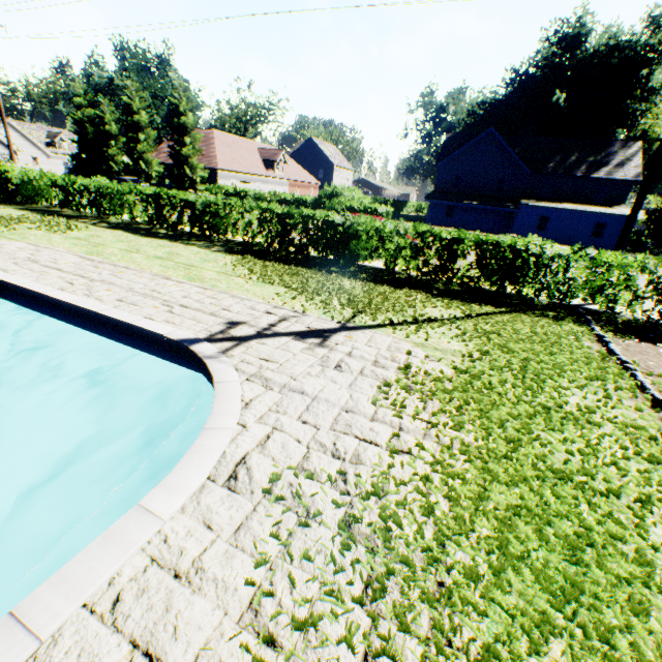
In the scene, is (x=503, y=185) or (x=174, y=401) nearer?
(x=174, y=401)

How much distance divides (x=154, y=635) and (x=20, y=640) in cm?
70

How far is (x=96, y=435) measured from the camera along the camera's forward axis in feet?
24.2

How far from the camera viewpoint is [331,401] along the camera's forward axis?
4324 millimetres

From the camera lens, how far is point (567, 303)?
9.44 m

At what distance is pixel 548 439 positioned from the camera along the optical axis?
4035 millimetres

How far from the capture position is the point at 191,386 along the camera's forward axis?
5.62 m

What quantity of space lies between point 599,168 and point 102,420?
161ft

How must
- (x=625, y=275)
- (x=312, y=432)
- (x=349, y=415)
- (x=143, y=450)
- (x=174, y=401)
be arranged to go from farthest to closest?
(x=625, y=275)
(x=143, y=450)
(x=174, y=401)
(x=349, y=415)
(x=312, y=432)

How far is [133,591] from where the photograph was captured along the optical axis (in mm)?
2154

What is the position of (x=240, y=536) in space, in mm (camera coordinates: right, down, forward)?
(-701, 1590, 2562)

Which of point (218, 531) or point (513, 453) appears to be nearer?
point (218, 531)

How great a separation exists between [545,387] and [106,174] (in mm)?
47769

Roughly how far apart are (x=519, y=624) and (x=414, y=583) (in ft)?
2.29

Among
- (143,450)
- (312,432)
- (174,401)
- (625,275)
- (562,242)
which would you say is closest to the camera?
(312,432)

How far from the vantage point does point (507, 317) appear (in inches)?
331

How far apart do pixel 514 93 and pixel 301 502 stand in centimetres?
6296

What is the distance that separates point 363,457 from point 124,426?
5.97 meters

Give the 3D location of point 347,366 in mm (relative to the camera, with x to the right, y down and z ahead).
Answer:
(254, 566, 5246)

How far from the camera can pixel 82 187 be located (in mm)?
17359

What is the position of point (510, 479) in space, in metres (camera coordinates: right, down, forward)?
(1.83, 1.51, 3.37)

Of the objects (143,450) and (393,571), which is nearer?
(393,571)

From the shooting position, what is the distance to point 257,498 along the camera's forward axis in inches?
114
